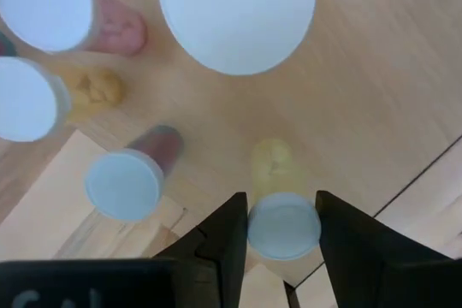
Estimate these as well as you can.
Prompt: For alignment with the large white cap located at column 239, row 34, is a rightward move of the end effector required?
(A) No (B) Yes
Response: A

